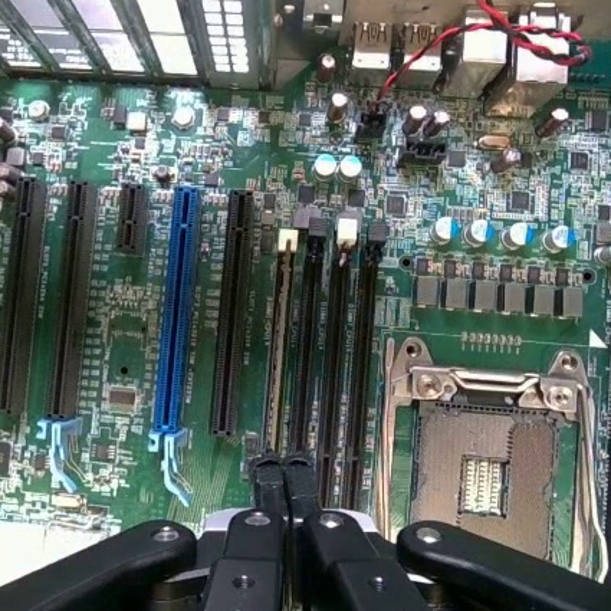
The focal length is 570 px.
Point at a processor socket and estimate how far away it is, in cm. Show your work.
Location: (485, 460)
Edges: (378, 446), (594, 464)
Size in pixels = √((594 − 378)² + (464 − 446)²) = 217 px
True size ≈ 7.5 cm
Depth = focal length × true size / size in pixels = 570 × 7.5 / 217 = 19.7 cm
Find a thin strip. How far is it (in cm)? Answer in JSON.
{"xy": [279, 347], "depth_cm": 20.8}
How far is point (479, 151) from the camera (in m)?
0.211
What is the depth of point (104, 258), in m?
0.218
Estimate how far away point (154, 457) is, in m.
0.212
